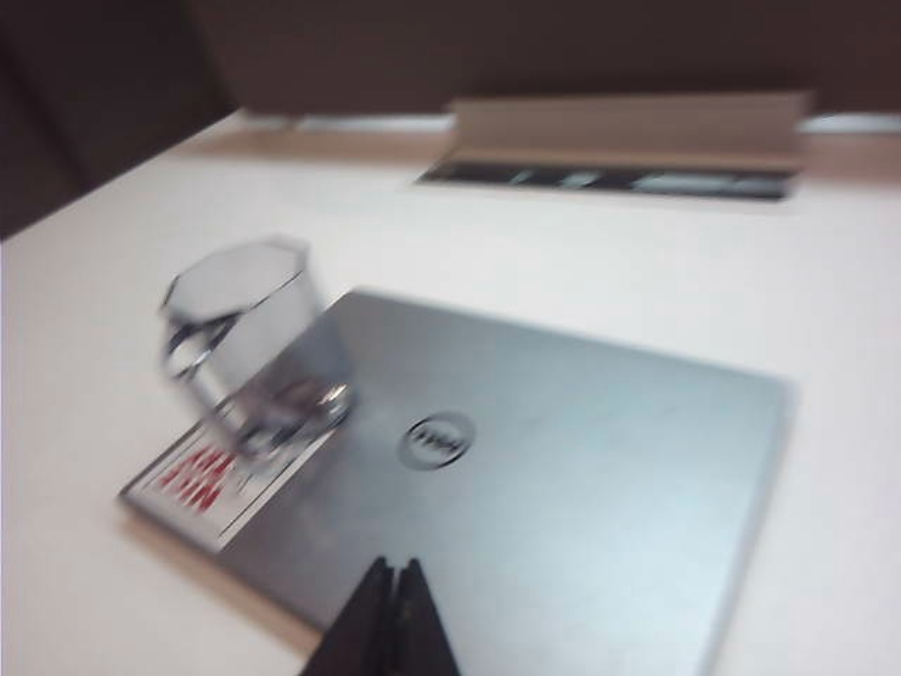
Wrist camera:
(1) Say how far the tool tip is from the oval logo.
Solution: 10.6 in.
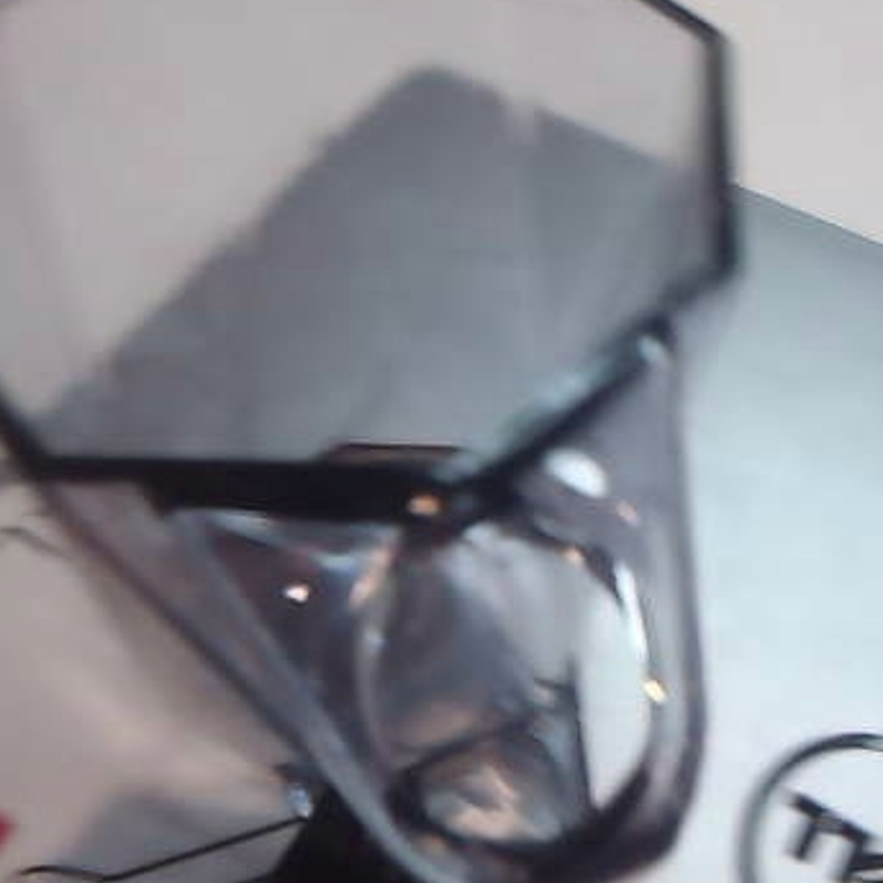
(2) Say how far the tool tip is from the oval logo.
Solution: 4.0 in.
